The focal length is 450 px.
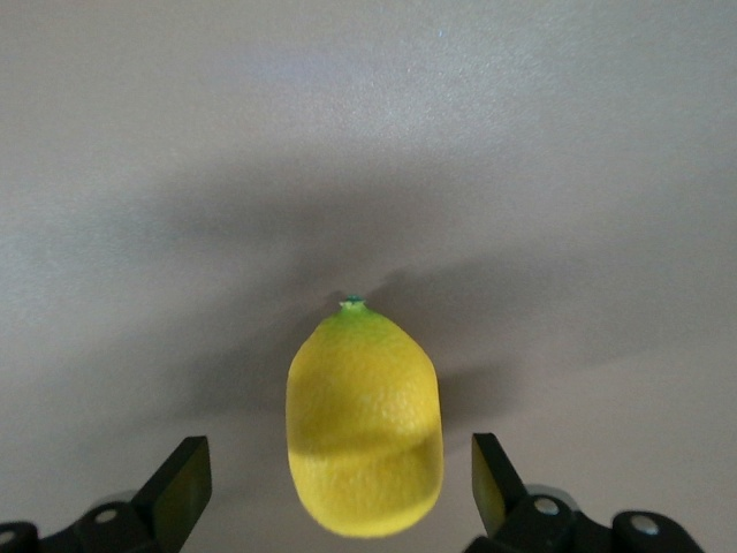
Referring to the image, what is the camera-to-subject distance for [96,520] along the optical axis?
101 millimetres

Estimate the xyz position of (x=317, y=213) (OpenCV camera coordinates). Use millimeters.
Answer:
(-22, -26, 178)

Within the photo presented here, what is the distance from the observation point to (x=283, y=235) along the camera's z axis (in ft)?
0.593

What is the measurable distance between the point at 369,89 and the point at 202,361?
134 millimetres

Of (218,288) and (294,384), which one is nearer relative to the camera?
(294,384)

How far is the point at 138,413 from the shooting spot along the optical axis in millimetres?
203

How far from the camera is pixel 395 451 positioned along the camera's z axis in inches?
5.66

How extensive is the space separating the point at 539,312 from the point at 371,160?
94 mm

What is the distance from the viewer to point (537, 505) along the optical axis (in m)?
0.105

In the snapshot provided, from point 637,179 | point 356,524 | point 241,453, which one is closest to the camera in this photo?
point 356,524

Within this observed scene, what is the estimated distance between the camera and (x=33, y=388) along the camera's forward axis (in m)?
0.201

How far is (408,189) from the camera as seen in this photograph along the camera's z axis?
0.175m

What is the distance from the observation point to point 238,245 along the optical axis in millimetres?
182

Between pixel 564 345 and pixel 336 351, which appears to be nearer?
pixel 336 351

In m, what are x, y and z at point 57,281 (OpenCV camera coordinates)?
(-0.133, 0.001, 0.187)

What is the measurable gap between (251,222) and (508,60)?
115mm

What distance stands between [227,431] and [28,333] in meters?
0.097

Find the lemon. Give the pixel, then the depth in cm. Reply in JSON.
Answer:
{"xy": [365, 421], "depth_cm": 14.3}
